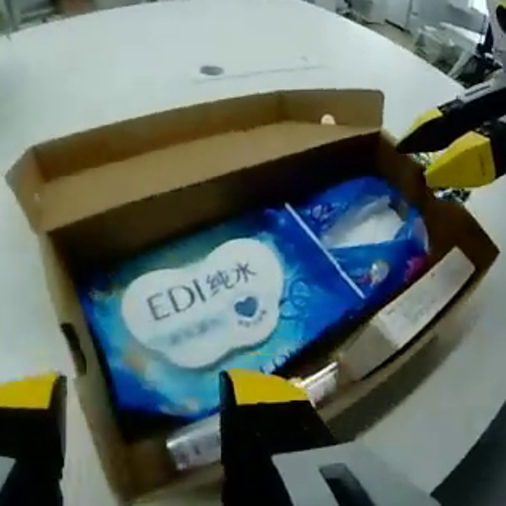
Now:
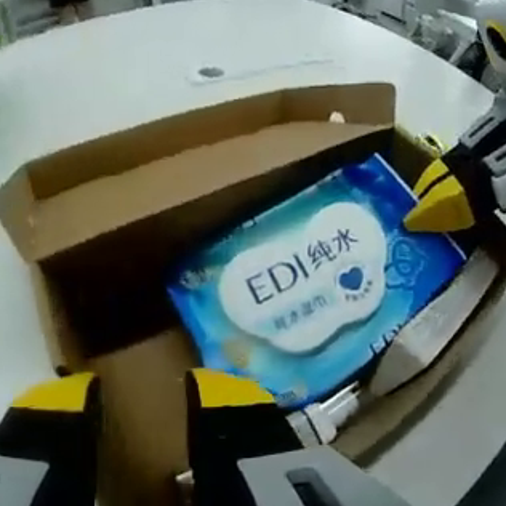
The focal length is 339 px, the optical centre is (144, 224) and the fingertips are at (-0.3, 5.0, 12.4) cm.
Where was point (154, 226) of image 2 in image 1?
[160, 207]
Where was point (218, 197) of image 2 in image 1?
[218, 184]
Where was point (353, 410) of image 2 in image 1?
[329, 390]
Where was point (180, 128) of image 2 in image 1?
[181, 121]
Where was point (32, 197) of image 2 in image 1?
[40, 176]
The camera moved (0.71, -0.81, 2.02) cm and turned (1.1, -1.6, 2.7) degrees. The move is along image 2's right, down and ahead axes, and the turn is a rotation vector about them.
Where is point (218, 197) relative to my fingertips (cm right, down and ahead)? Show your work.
Same point in image 1: (218, 184)
Lens distortion: small
Corrected for the turn = (218, 184) rotated by (-1.1, 1.6, -2.7) degrees = (226, 187)
Shift in y = 187 - 197 = -10 px
Pixels from centre = 187 - 224 = -37 px
Depth = (focal length × move down - pixels from centre × move ahead) / shift = (339 × (-0.81) - (-37) × 2.02) / (-10) = (-274.59 - (-74.74)) / (-10) = -199.85 / (-10) = 20.0 cm
Right of the camera = (x - centre x) × depth / focal length = (218 - 144) × 20.0 / 339 = 4.4 cm
Down from the camera = (y - centre y) × depth / focal length = (197 - 224) × 20.0 / 339 = -1.6 cm
Offset = (right, down, depth) - fingertips = (4.4, -1.6, 20.0) - (-0.3, 5.0, 12.4) = (4.7, -6.6, 7.6) cm
Between the fingers? no
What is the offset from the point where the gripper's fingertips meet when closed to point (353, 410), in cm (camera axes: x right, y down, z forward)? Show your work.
Same point in image 1: (329, 390)
Lens distortion: too large to triangulate
Depth by eye ≈ 15.0 cm
Right of the camera ≈ 12.4 cm
Down from the camera ≈ 11.0 cm
Offset = (right, down, depth) - fingertips = (12.4, 11.0, 15.0) - (-0.3, 5.0, 12.4) = (12.7, 6.0, 2.6) cm
Between the fingers? no
